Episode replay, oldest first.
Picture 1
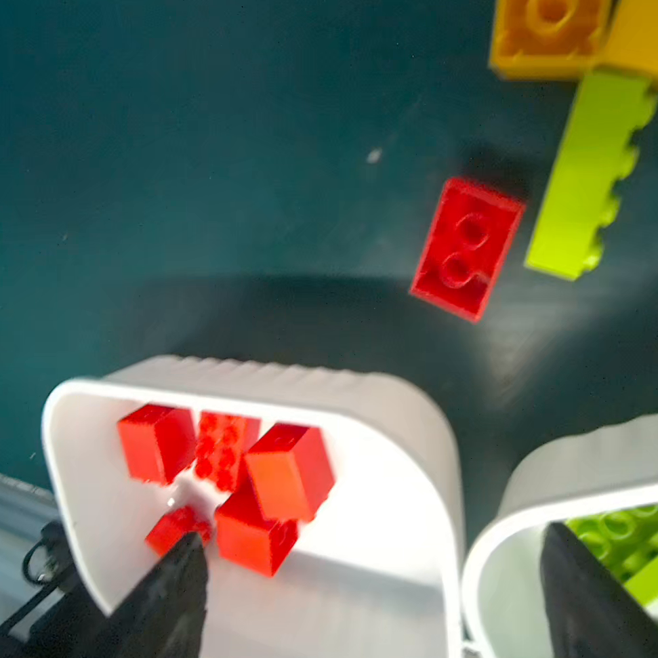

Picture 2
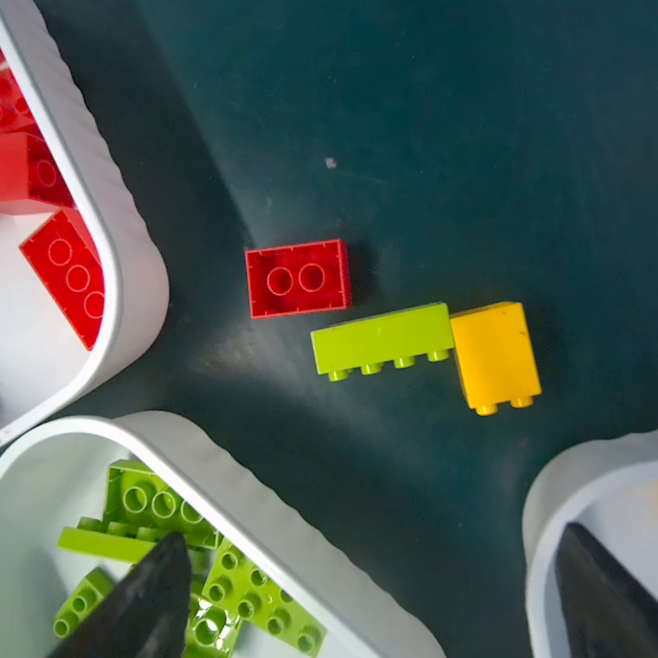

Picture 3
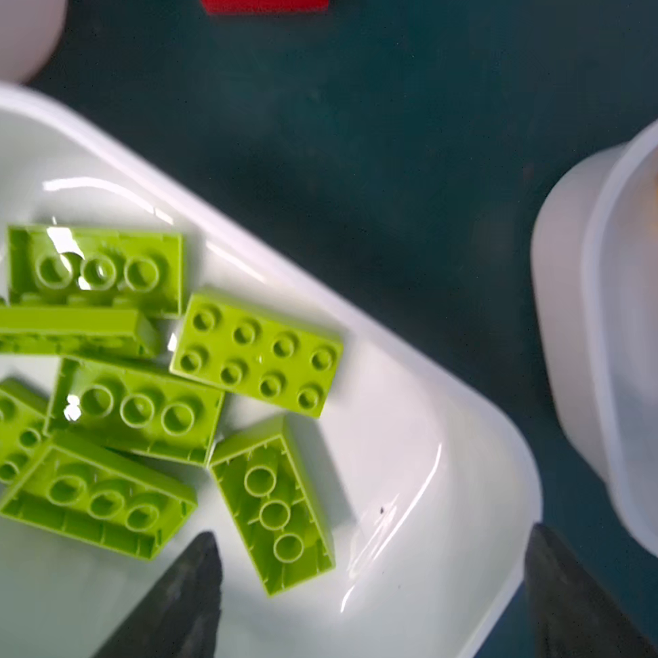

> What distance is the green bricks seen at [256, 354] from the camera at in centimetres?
18.3 centimetres.
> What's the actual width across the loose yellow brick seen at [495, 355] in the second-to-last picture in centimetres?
3.2 centimetres.
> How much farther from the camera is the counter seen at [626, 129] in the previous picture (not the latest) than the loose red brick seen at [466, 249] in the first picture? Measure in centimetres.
3.4 centimetres.
